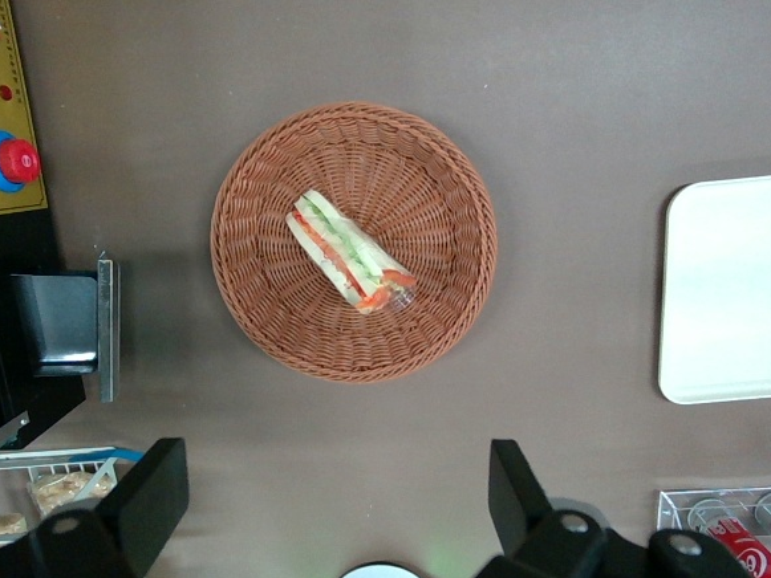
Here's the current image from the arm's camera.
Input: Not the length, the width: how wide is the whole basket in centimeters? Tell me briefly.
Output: In reality, the whole basket is 29.1cm wide.
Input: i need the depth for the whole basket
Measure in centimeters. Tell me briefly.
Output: The whole basket lies at roughly 54.3cm from the camera.
